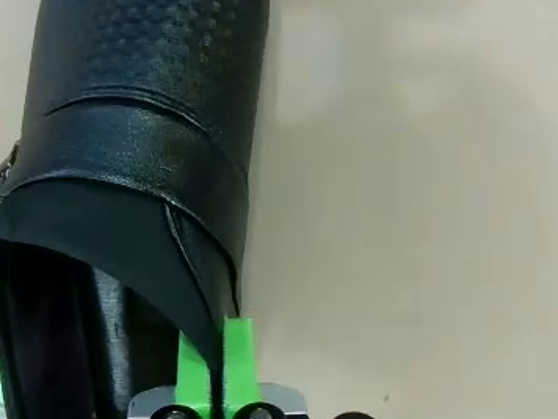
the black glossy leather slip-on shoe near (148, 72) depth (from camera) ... 141 millimetres.
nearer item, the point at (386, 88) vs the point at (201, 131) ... The point at (201, 131).
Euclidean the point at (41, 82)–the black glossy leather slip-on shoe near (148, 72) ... 35 millimetres.
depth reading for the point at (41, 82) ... 150 millimetres.
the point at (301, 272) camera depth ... 241 millimetres.
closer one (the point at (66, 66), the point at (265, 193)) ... The point at (66, 66).
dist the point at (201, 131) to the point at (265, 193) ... 90 millimetres.
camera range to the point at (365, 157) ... 224 millimetres.
